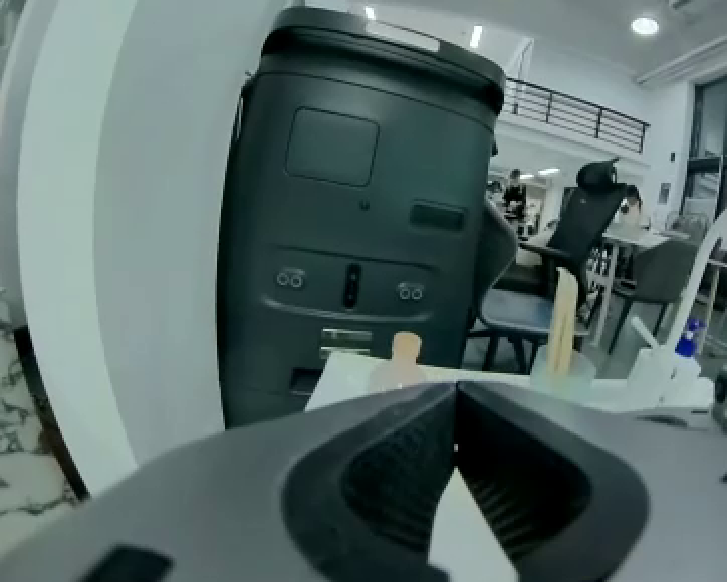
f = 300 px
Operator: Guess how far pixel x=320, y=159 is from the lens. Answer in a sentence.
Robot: It's roughly 51.1 cm from the lens.
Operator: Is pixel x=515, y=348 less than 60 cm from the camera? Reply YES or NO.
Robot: NO.
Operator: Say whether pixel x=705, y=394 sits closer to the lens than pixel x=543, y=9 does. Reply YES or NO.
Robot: YES.
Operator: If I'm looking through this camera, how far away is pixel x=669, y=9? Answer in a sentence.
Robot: It's 184.6 cm away.
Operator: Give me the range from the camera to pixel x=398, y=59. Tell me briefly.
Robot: Estimated at 43.9 cm.
